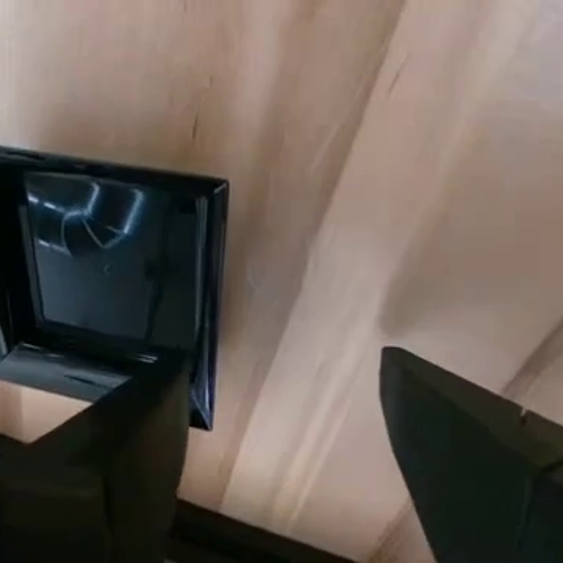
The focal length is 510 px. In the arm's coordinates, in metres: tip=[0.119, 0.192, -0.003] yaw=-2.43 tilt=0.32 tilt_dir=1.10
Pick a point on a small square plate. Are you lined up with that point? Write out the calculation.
Small square plate: pixel (91, 274)
Going straight down, the gripper lands at: (301, 344)
Gap right in the picture ≈ -0.045 m
Gap up in the picture ≈ 0.019 m
Picture right, in the arm's axes = (cos(yaw), sin(yaw)) = (cos(-2.43), sin(-2.43)) = (-0.757, -0.653)
Picture up, in the arm's axes = (-sin(yaw), cos(yaw)) = (0.653, -0.757)
Move = gap right · picture right + gap up · picture up = -0.045 · (-0.757, -0.653) + 0.019 · (0.653, -0.757) = (0.046, 0.015) m
Goal = tip + move = (0.119, 0.192) + (0.046, 0.015) = (0.165, 0.207) m
Distance to move = √(0.046² + 0.015²) = 0.048 m
Lined up (within 0.02 m)? 0.048 ≥ 0.02, so no
